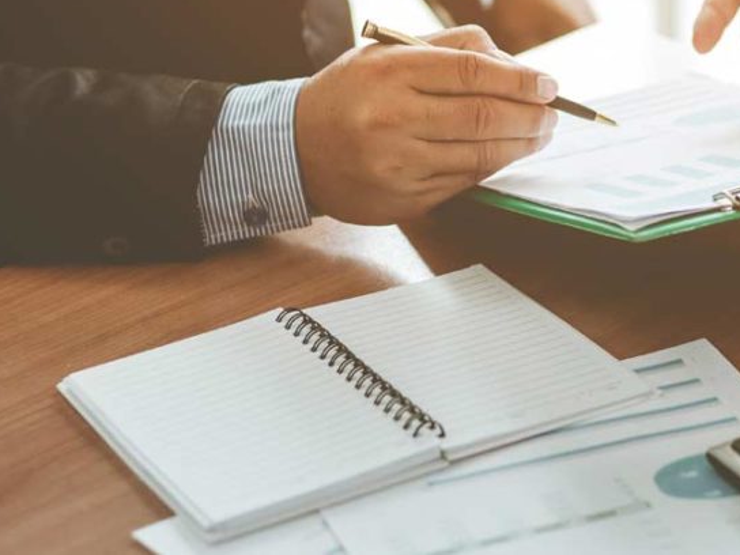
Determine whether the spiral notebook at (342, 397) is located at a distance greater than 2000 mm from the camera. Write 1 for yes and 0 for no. 0
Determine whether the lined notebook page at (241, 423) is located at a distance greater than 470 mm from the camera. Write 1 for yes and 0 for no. 1
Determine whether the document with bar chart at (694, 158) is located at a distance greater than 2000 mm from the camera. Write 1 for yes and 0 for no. 0
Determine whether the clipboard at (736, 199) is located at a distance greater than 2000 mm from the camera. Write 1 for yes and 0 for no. 0
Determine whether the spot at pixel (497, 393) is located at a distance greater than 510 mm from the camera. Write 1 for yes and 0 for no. 1
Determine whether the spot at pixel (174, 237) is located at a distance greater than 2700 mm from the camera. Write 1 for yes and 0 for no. 0
